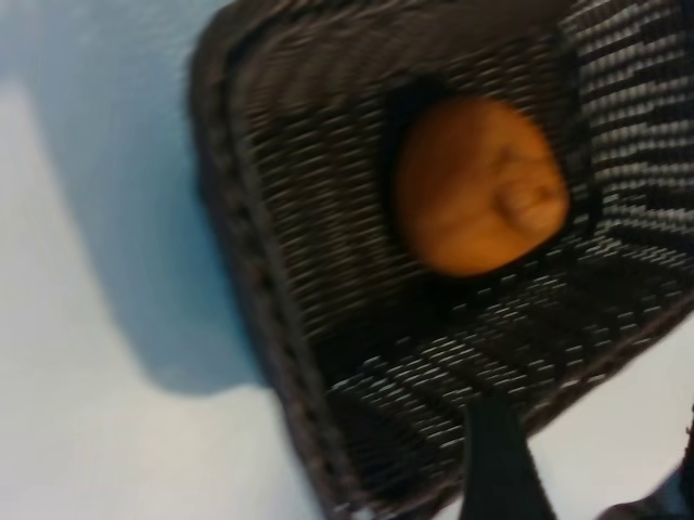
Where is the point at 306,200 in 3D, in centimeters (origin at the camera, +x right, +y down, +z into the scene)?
(-2.3, -2.1, 26.6)

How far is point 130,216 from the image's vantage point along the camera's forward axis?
235 millimetres

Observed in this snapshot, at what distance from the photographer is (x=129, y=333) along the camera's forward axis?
0.240 meters

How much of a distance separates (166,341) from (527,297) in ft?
0.634

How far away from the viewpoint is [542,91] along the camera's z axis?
0.329m

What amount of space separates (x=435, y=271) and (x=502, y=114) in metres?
0.091

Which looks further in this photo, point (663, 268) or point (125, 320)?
point (663, 268)

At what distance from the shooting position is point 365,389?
27.7cm

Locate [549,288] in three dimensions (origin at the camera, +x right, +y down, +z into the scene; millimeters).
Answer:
(111, 24, 319)

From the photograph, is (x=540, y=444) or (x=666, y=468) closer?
(x=540, y=444)

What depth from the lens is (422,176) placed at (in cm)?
26.8

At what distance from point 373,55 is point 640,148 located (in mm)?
190

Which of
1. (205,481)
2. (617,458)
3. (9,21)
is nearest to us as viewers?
(9,21)

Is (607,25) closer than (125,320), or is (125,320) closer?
(125,320)

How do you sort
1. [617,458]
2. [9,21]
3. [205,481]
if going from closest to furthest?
[9,21], [205,481], [617,458]

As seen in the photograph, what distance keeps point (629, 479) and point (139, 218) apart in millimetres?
459

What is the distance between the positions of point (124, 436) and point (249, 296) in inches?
4.34

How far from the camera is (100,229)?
228 mm

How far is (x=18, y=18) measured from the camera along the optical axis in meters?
0.204

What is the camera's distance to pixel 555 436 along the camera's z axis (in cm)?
41.3

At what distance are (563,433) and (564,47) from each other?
10.74 inches

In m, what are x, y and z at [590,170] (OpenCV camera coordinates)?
(0.145, -0.046, 0.346)

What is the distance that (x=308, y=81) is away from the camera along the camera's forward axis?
0.235 m
